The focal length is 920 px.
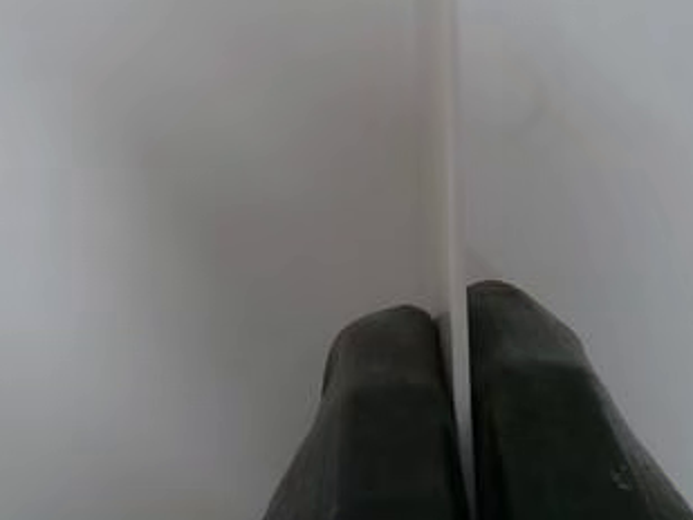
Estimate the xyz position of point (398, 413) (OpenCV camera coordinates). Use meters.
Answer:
(0.004, 0.013, 0.078)

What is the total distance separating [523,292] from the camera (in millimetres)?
99

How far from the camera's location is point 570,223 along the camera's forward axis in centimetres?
9.3

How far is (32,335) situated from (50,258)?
0.042ft

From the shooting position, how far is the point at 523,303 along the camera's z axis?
100mm

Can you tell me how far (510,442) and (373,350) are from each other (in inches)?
0.67

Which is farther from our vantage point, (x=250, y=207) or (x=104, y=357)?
(x=104, y=357)

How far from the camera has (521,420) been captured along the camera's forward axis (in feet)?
0.26

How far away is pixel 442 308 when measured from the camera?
7.9cm

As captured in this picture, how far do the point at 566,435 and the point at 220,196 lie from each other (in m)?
0.04

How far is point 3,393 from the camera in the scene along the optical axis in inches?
5.23

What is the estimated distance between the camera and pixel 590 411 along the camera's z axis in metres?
0.09

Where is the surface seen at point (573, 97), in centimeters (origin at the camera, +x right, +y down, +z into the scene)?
(2.7, -1.9, 10.6)

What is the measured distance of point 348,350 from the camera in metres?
0.09

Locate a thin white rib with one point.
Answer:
(440, 10)
